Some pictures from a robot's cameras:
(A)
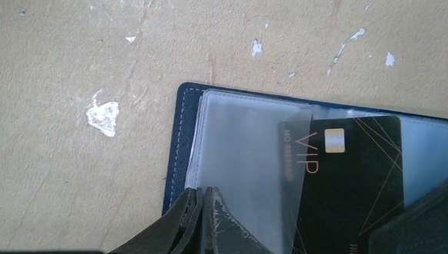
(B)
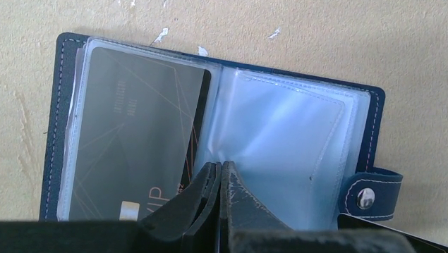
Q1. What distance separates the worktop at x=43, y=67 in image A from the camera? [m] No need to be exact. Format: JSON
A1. {"result_m": 0.16}

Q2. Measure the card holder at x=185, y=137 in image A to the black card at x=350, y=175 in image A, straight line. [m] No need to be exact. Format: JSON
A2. {"result_m": 0.08}

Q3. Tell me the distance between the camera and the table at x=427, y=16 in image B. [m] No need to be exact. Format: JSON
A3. {"result_m": 0.14}

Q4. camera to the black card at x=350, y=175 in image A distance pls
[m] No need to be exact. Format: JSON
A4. {"result_m": 0.16}

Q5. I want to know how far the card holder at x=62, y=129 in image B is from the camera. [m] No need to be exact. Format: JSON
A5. {"result_m": 0.15}

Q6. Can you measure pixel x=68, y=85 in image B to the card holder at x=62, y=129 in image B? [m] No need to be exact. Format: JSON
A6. {"result_m": 0.02}

